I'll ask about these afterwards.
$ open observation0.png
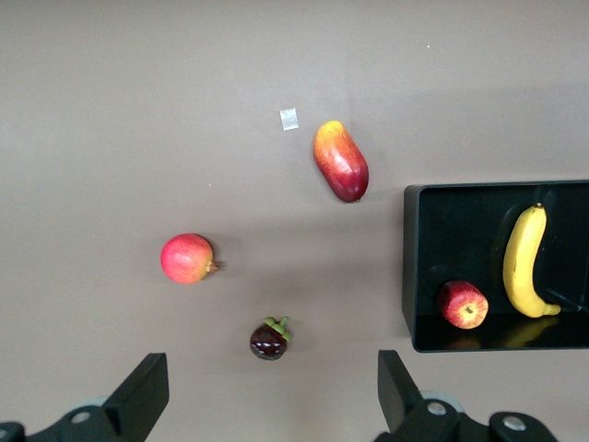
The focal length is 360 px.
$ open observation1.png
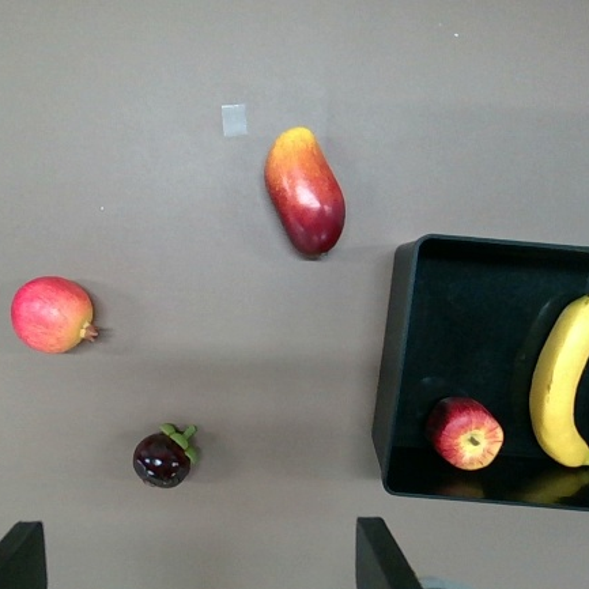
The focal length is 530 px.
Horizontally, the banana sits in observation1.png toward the right.
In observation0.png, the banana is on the right.
